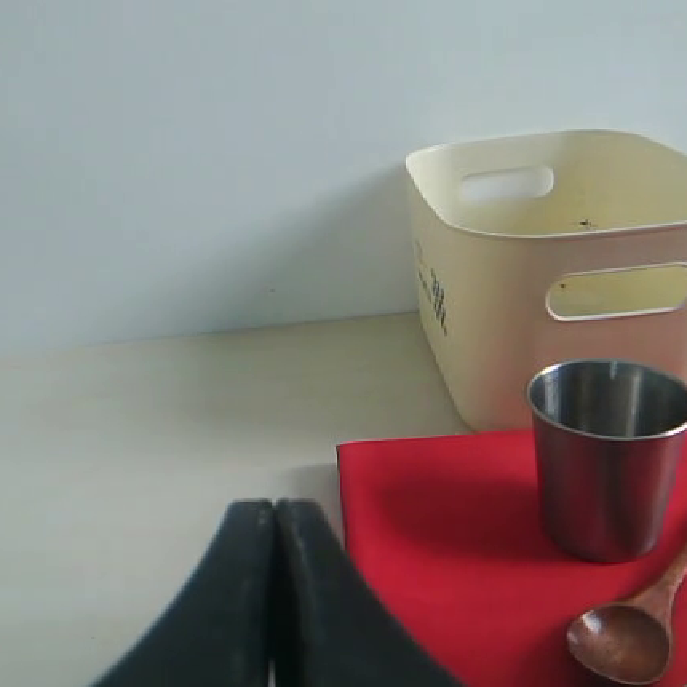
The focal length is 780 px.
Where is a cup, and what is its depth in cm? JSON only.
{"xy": [612, 419], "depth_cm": 39.6}
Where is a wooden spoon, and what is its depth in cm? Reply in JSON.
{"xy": [622, 639], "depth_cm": 32.6}
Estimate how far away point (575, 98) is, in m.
0.600
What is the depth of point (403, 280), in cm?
67.0
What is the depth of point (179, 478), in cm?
50.0
